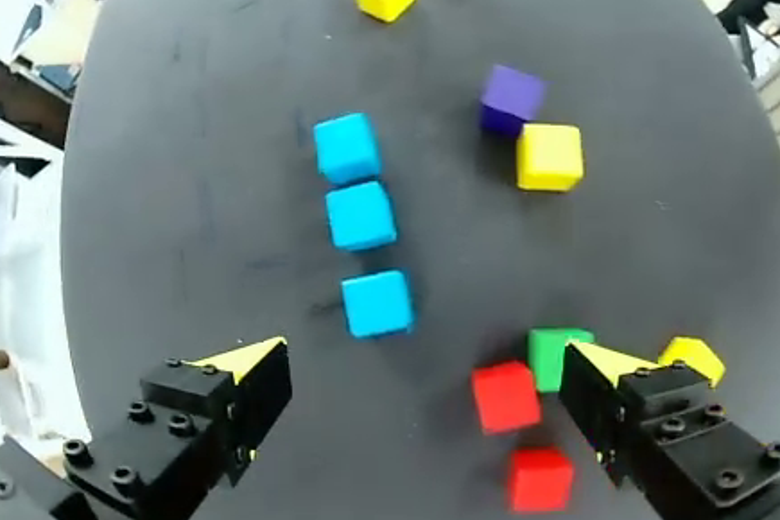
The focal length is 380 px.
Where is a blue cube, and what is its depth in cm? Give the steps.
Pixel: (377, 298)
Endpoints: (344, 309), (410, 299)
Span in the image = sqrt((410 - 344)^2 + (309 - 299)^2) = 67 px
Real span ≈ 3.5 cm
Distance from the camera = focal length * real span / span in the image = 380 * 3.5 / 67 = 19.9 cm
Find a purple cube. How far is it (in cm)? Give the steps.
Pixel: (511, 95)
Endpoints: (484, 93), (535, 112)
Span in the image = sqrt((535 - 484)^2 + (112 - 93)^2) = 54 px
Real span ≈ 3.1 cm
Distance from the camera = focal length * real span / span in the image = 380 * 3.1 / 54 = 21.8 cm
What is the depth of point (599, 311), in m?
0.207
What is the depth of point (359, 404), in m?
0.206
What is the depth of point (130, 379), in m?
0.217
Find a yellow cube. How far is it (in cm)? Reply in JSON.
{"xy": [547, 146], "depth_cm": 20.0}
